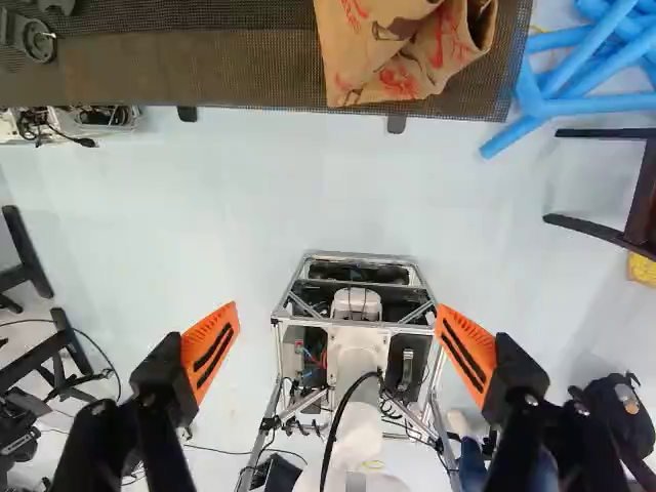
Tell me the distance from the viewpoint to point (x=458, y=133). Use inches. 39.4 in
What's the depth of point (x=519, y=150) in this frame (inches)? 39.5 in
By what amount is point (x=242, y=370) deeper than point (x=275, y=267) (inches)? 12.7 in
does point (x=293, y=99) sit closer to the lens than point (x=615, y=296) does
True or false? true
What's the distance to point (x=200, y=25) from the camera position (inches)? 16.0 in
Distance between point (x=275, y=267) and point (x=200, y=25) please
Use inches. 40.6 in
